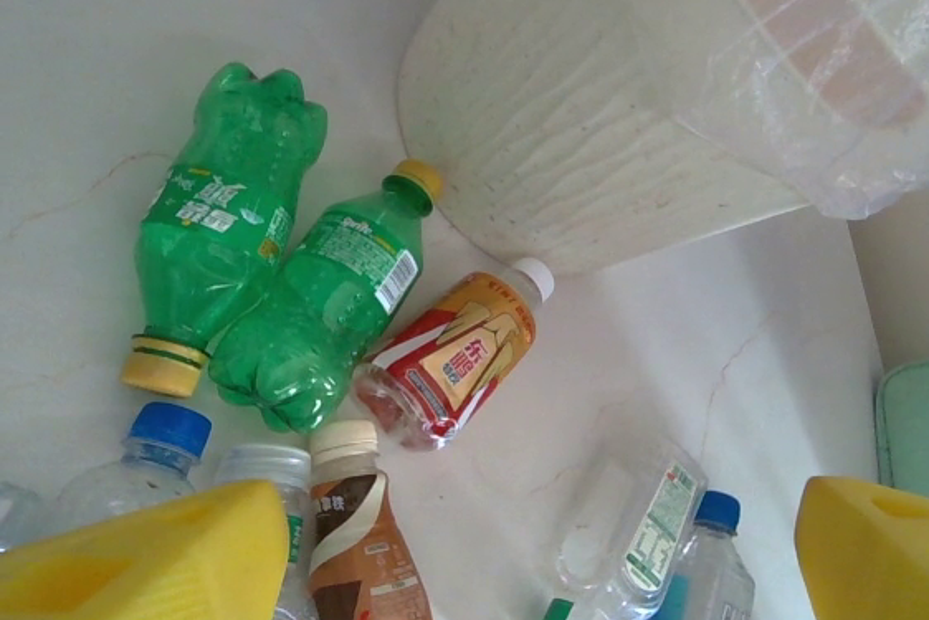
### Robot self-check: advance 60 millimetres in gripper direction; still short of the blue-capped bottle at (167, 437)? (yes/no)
Yes

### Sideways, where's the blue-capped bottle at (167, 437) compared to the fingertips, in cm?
15.5 centimetres to the left

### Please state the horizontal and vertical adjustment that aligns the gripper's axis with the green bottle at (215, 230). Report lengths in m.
0.140 metres to the left and 0.034 metres down

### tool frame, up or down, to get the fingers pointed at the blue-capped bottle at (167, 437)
Down

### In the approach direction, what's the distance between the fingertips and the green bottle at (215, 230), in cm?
About 19.1 centimetres

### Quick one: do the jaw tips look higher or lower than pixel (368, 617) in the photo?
Higher

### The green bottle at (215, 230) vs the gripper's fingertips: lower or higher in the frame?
Higher

